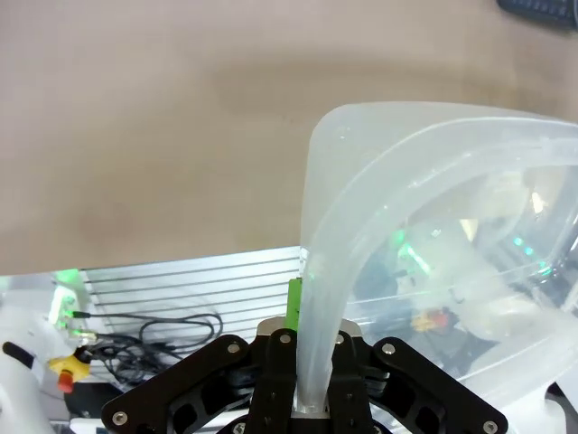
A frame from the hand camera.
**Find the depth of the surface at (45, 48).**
21.1 centimeters

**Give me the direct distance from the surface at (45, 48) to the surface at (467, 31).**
44.5 centimeters

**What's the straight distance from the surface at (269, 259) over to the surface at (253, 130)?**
32.4 centimeters

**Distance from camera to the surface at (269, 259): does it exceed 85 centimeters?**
no

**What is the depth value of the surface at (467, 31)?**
29.6 centimeters

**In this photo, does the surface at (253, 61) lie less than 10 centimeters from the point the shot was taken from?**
no

